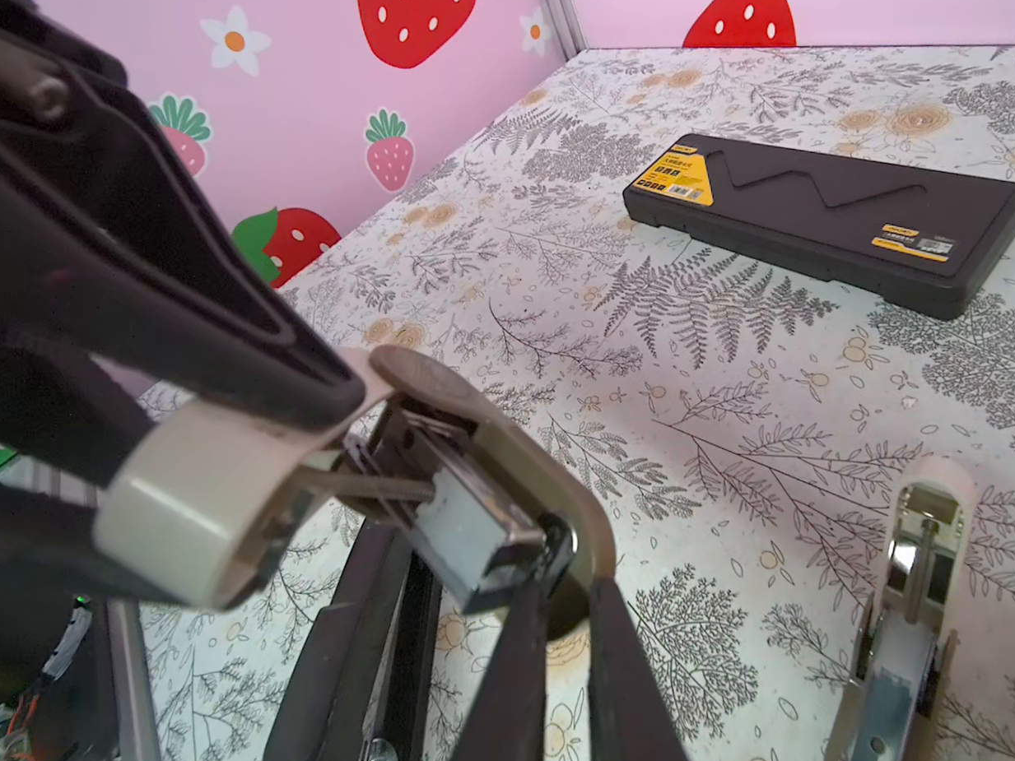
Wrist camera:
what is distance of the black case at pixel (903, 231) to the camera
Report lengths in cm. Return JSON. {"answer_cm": 31.4}
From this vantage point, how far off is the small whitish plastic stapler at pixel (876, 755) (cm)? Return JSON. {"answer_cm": 17.8}
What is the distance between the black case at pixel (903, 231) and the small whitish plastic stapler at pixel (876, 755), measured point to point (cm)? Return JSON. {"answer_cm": 23.9}
